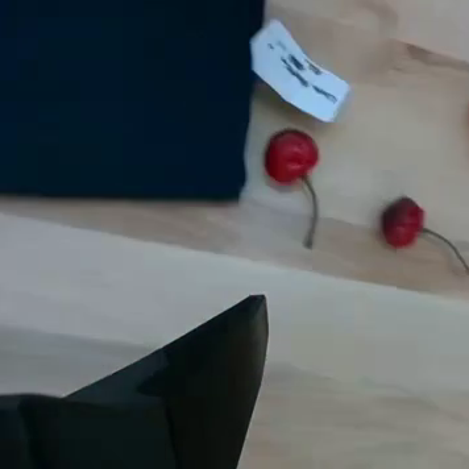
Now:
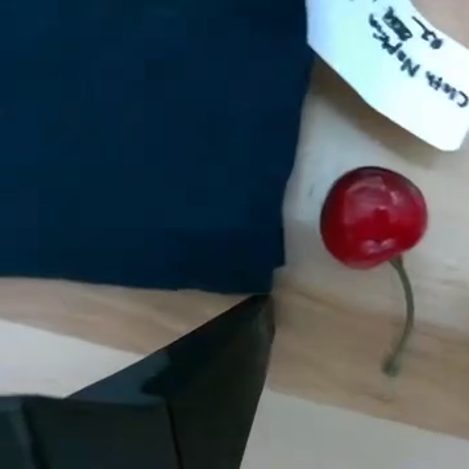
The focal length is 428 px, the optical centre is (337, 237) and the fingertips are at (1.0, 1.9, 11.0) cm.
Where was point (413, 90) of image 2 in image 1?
[306, 93]
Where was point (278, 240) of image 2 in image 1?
[243, 166]
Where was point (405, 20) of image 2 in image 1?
[300, 60]
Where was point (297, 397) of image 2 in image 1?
[256, 263]
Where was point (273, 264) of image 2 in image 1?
[239, 181]
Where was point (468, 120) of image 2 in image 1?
[337, 107]
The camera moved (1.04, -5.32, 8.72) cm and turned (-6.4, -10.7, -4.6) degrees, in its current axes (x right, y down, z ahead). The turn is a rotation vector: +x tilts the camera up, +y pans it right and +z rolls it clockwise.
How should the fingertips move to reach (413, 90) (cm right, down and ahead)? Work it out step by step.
In image 1: (306, 93)
Lens distortion: small
Without the rotation = (306, 93) rotated by (6.4, 10.7, 4.6) degrees = (401, 37)
Shift in y = 37 - 90 = -53 px
Pixels from centre = 37 - 237 = -200 px
Depth = (focal length * move down - pixels from centre * move ahead) / shift = (428 * (-5.32) - (-200) * 8.72) / (-53) = (-2276.96 - (-1744)) / (-53) = -532.96 / (-53) = 10.1 cm
Right of the camera = (x - centre x) * depth / focal length = (413 - 337) * 10.1 / 428 = 1.8 cm
Down from the camera = (y - centre y) * depth / focal length = (90 - 237) * 10.1 / 428 = -3.5 cm
From the fingertips = (right, down, depth) - fingertips = (1.8, -3.5, 10.1) - (1.0, 1.9, 11.0) = (0.8, -5.4, -0.9) cm
Between the fingers? no
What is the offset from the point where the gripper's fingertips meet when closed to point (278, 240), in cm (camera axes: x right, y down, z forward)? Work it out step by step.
In image 1: (243, 166)
Lens distortion: small
Without the rotation = (243, 166) rotated by (6.4, 10.7, 4.6) degrees = (331, 114)
Shift in y = 114 - 240 = -126 px
Pixels from centre = 114 - 237 = -123 px
Depth = (focal length * move down - pixels from centre * move ahead) / shift = (428 * (-5.32) - (-123) * 8.72) / (-126) = (-2276.96 - (-1072.56)) / (-126) = -1204.4 / (-126) = 9.6 cm
Right of the camera = (x - centre x) * depth / focal length = (278 - 337) * 9.6 / 428 = -1.3 cm
Down from the camera = (y - centre y) * depth / focal length = (240 - 237) * 9.6 / 428 = 0.1 cm
From the fingertips = (right, down, depth) - fingertips = (-1.3, 0.1, 9.6) - (1.0, 1.9, 11.0) = (-2.3, -1.8, -1.4) cm
Between the fingers? no
